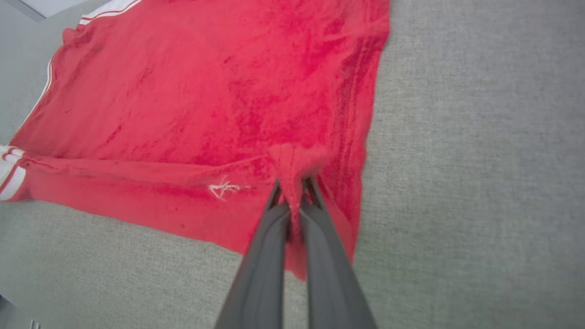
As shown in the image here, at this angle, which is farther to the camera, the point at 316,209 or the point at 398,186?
the point at 398,186

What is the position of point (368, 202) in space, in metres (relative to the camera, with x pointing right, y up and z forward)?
(0.048, -0.025, 0.140)

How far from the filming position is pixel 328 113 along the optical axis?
15.9 cm

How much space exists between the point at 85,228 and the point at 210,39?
0.705ft

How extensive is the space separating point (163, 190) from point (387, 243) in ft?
0.56

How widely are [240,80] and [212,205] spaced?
105 millimetres

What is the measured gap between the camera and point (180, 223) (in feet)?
0.57

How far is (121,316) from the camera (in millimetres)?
174

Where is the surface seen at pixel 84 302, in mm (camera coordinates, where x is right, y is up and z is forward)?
(-183, -124, 188)

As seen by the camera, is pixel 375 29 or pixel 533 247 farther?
pixel 375 29

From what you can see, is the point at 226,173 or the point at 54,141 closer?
the point at 226,173

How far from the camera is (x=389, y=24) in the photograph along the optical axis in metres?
0.17

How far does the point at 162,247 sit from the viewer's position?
0.17m

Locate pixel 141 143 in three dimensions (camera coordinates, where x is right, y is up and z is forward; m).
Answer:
(-0.138, 0.018, 0.205)

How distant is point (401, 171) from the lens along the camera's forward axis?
139 mm

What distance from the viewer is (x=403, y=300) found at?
0.404ft

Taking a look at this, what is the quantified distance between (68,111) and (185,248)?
0.818 feet

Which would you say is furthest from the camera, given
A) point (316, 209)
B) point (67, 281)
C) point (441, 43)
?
point (67, 281)

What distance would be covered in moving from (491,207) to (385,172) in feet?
0.19

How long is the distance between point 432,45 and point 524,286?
0.16m

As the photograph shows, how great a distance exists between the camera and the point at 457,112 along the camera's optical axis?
14.0 centimetres

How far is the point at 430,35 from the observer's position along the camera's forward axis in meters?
0.16

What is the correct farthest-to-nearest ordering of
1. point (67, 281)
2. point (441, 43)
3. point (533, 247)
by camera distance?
point (67, 281) → point (441, 43) → point (533, 247)
